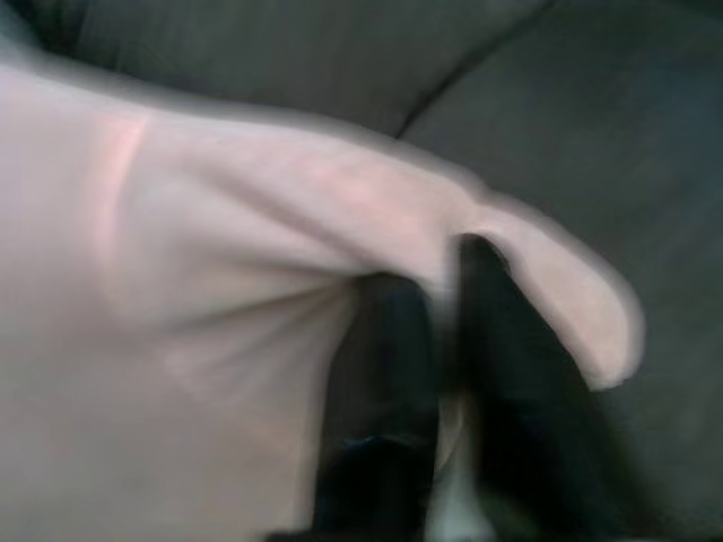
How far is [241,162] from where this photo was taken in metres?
0.088

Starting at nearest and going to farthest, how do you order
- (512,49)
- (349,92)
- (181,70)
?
(181,70), (349,92), (512,49)

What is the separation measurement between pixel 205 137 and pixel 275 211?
0.87 inches

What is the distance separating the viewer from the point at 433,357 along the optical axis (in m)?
0.060

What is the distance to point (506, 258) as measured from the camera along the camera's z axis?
0.084 m

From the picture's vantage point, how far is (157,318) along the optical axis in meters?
0.094

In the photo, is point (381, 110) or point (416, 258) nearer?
point (416, 258)

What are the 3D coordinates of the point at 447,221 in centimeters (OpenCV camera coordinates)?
(1.6, -0.7, 8.8)

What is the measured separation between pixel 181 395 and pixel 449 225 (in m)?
0.069

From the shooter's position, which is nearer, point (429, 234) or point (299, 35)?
point (429, 234)

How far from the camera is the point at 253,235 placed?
3.46 inches

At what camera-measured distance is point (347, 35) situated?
0.319 m

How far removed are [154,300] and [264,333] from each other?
0.95 inches

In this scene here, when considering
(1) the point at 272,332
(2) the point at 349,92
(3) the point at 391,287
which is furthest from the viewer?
(2) the point at 349,92

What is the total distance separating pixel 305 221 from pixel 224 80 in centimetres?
24.4

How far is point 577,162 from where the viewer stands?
36.0 cm

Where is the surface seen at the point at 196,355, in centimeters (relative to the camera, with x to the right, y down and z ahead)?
(-3.5, 2.0, 9.7)

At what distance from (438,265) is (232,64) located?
0.262 m

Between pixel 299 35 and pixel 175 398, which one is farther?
pixel 299 35

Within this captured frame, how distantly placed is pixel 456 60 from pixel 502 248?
377 mm

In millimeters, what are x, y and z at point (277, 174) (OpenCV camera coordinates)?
(-16, -16, 86)

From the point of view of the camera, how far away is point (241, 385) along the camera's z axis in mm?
98

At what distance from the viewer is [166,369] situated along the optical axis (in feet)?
0.323
